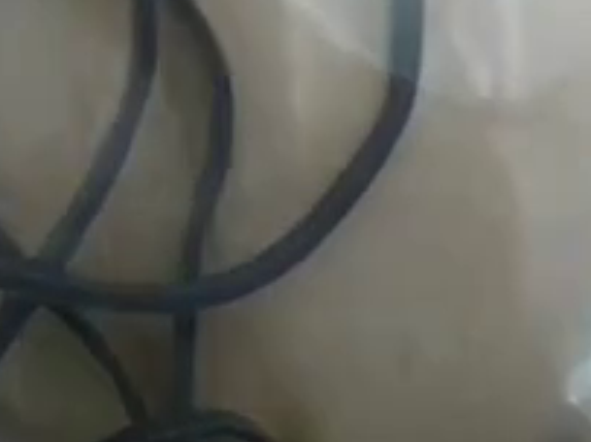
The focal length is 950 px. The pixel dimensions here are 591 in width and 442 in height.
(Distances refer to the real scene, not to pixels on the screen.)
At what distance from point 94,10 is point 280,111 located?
1.8cm

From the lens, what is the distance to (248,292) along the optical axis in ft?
0.316

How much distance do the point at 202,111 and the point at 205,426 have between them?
0.104ft

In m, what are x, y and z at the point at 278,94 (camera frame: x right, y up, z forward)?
(-0.001, 0.012, 0.092)

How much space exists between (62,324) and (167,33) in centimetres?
2.9

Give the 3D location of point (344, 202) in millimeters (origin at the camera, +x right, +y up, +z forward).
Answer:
(5, 2, 95)

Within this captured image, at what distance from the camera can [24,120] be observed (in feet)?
0.300

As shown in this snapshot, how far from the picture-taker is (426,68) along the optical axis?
9.3cm

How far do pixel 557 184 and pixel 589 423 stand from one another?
0.092 ft

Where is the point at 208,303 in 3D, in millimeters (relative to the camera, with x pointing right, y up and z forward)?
(-8, -8, 96)

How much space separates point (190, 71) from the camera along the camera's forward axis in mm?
91

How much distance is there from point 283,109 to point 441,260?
0.86 inches

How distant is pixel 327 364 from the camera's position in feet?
0.324

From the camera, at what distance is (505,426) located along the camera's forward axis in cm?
10.1

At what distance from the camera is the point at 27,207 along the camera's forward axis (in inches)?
3.66

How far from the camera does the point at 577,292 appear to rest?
99 millimetres

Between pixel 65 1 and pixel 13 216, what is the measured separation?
20mm

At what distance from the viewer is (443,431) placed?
0.101 m
